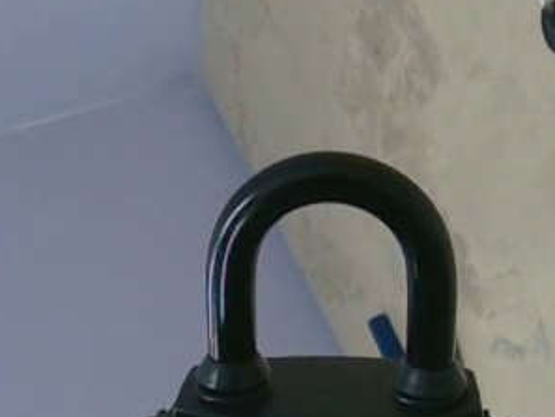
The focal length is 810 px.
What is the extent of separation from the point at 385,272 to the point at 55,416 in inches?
13.69

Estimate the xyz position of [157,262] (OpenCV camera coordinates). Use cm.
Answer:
(-12.1, 5.7, 84.1)

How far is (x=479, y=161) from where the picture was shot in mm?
465

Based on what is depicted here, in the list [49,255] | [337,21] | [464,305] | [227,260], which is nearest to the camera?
[227,260]

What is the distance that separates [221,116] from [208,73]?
0.059 m

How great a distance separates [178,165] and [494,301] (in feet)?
1.558

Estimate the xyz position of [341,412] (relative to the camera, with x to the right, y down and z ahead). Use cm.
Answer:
(1.1, 3.4, 13.2)

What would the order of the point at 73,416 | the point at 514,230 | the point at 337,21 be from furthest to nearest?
the point at 73,416 → the point at 337,21 → the point at 514,230

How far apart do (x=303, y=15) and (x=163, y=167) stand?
0.325 meters

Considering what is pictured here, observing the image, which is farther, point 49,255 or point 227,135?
point 227,135

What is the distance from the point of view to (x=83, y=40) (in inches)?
32.00

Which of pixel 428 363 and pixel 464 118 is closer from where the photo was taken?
pixel 428 363

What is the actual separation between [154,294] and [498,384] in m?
0.402

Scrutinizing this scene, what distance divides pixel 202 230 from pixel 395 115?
0.369 m

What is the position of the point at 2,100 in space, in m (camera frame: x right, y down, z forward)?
(-0.269, -0.105, 0.838)

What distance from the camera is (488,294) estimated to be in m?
0.503

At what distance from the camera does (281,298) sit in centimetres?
83.3

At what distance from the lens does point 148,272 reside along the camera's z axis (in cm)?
83.4

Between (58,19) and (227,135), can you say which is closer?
(58,19)

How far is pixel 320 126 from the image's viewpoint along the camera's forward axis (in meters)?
0.660

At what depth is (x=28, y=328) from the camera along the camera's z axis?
0.794m

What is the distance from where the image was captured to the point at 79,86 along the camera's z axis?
87.2cm

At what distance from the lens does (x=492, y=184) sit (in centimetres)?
46.2
